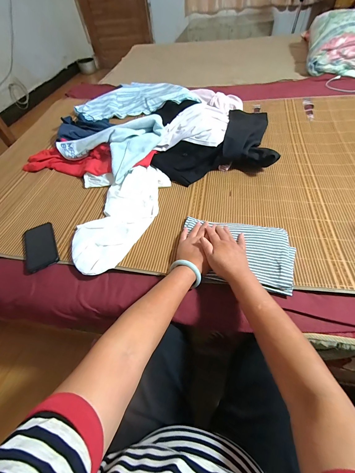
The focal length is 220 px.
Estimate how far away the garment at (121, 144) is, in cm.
81.7
